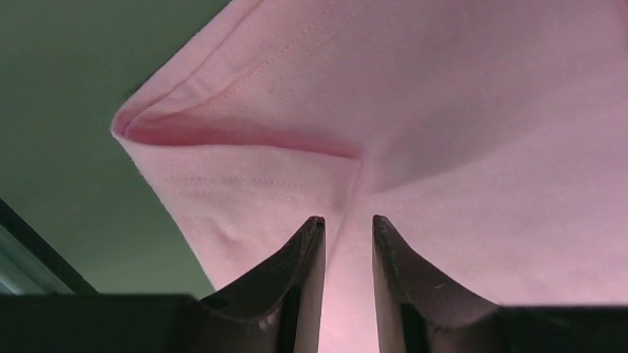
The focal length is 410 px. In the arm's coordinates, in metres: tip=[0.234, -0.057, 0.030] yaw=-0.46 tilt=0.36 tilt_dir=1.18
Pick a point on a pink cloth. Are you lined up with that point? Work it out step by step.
Pink cloth: at (461, 77)
Going straight down, the gripper lands at: (348, 195)
Gap right in the image ≈ 0.039 m
Gap up in the image ≈ 0.049 m
Image right, in the arm's axes = (cos(yaw), sin(yaw)) = (cos(-0.46), sin(-0.46)) = (0.896, -0.444)
Image up, in the arm's axes = (-sin(yaw), cos(yaw)) = (0.444, 0.896)
Move = gap right * image right + gap up * image up = 0.039 * (0.896, -0.444) + 0.049 * (0.444, 0.896) = (0.057, 0.027) m
Goal = tip + move = (0.234, -0.057) + (0.057, 0.027) = (0.291, -0.030) m
Length of the move = sqrt(0.057^2 + 0.027^2) = 0.063 m
Lined up (within 0.02 m)? 0.063 >= 0.02, so no
